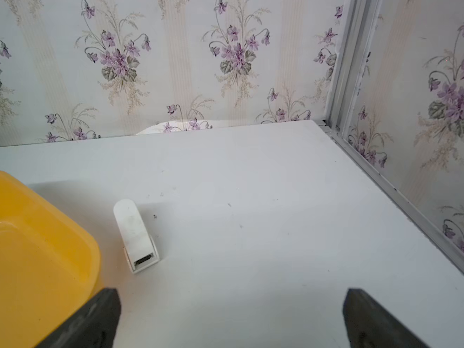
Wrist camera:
the white usb flash drive left or right of hand: left
the white usb flash drive offset from the jaw tips along pointing direction (cm): 10.1
